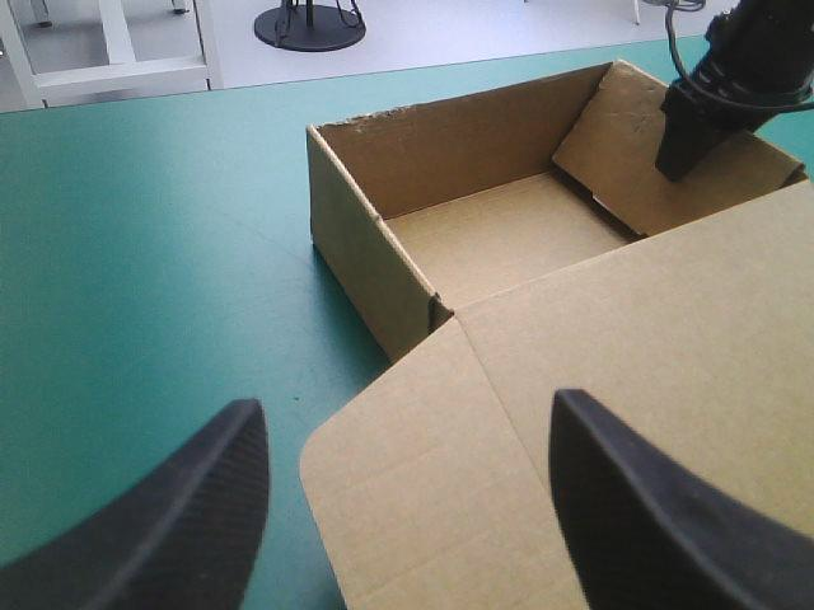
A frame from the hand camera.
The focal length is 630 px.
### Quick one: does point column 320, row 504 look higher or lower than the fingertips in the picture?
In the picture, point column 320, row 504 appears lower than the fingertips.

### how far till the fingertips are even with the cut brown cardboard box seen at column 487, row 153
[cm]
41.3cm from the fingertips.

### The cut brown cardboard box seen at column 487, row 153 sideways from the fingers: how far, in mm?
Best guess: 72mm to the right.

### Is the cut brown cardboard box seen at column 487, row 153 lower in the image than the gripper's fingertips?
No.

